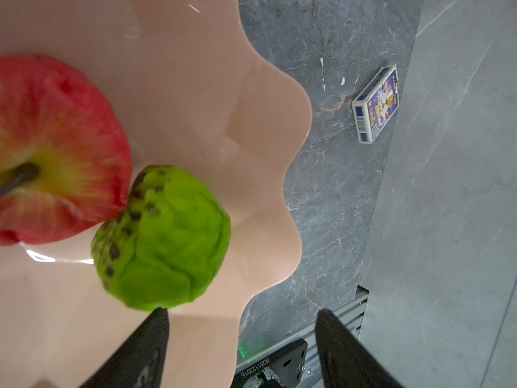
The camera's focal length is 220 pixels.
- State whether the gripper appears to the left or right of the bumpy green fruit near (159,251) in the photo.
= right
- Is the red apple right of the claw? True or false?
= False
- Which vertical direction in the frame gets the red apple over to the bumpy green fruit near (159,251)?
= down
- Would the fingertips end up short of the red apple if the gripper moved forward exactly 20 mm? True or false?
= False
